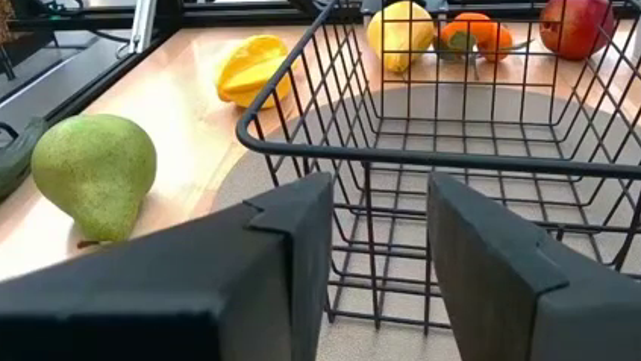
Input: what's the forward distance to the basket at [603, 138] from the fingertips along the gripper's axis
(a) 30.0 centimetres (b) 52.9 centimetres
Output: a
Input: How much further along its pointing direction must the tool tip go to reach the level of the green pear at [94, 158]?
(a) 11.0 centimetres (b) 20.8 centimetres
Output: b
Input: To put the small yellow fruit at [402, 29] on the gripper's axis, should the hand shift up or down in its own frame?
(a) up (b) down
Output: b
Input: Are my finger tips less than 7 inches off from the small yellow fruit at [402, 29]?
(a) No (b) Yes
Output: a
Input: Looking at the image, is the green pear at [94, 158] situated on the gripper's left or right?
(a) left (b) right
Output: a
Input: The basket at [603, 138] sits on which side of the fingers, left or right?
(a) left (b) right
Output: b
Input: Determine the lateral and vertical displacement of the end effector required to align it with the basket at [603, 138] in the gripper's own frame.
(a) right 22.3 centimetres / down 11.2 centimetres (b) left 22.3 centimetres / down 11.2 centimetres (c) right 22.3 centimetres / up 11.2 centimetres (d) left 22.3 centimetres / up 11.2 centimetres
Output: a
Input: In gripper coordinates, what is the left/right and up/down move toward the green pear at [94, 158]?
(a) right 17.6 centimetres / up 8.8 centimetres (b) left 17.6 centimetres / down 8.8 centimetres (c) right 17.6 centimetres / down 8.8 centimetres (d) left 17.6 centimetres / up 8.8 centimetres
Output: b
